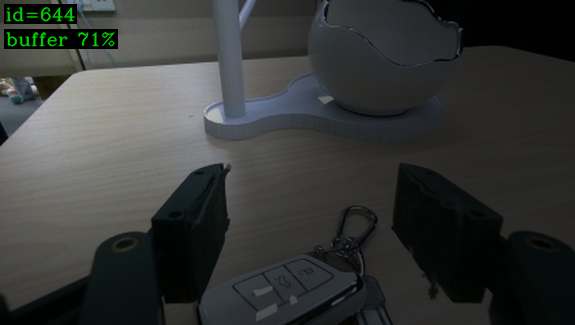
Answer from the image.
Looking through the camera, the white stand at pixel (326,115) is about 27.0cm away.
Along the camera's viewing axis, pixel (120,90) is 35.2cm out.
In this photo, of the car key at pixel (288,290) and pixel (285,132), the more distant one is pixel (285,132).
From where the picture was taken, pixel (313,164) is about 23.0cm away.
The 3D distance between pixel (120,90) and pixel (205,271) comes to 34.8cm.
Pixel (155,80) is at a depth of 38.4cm.
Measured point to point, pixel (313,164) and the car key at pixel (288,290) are 12.8cm apart.
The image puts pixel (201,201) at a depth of 7.7cm.
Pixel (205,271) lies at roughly 7.8cm from the camera.
